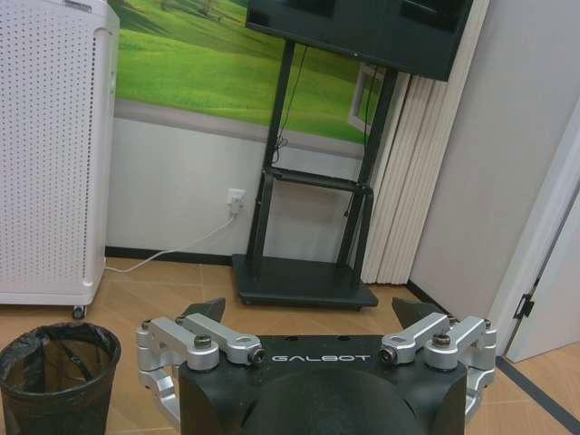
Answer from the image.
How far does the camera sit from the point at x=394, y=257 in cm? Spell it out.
Two hundred seven centimetres
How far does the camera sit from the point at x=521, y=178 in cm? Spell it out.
One hundred fifty-four centimetres
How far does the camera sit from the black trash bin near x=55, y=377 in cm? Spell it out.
Eighty-six centimetres
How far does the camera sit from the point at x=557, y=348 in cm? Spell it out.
One hundred eighty centimetres
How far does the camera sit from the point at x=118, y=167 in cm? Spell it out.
One hundred sixty-six centimetres
